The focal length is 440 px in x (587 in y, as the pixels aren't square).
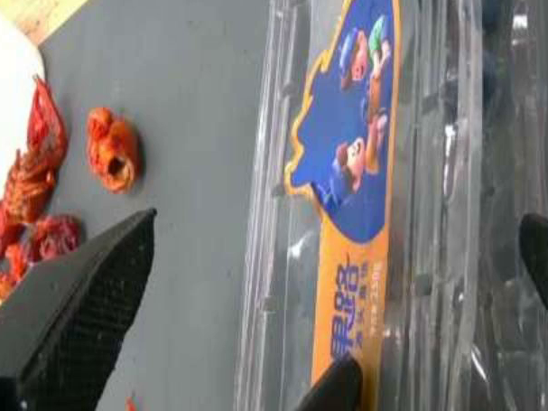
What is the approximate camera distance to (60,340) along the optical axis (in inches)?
2.99

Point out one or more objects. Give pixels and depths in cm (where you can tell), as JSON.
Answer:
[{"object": "container", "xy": [406, 146]}, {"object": "lid", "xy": [343, 146], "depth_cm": 15.3}]

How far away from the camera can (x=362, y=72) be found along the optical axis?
154mm

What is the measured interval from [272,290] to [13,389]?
14.2 centimetres

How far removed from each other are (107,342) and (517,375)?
12.0 centimetres

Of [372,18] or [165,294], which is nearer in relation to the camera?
[372,18]

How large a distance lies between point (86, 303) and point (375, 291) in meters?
0.084

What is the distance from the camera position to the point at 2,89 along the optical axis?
386 mm

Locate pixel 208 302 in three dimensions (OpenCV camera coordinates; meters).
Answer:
(-0.034, 0.038, 0.232)

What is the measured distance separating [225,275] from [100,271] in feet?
0.461

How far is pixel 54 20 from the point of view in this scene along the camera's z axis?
46.2cm

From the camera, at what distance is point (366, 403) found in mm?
131

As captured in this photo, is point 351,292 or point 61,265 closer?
point 61,265

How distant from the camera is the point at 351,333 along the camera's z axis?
0.138m

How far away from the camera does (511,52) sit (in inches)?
6.06

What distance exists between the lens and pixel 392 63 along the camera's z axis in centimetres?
14.5

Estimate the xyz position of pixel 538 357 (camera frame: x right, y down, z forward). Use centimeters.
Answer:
(8.3, 3.6, 13.3)

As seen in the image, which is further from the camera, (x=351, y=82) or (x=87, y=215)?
(x=87, y=215)
